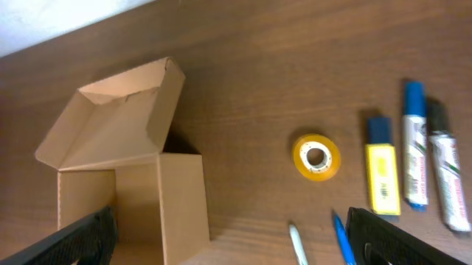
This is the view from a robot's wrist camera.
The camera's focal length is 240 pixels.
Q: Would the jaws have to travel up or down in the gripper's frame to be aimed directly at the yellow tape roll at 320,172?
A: down
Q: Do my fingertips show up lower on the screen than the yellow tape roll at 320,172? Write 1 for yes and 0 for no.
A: 1
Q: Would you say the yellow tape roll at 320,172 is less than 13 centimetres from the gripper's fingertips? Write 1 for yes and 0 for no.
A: 0
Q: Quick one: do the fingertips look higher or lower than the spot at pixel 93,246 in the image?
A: higher
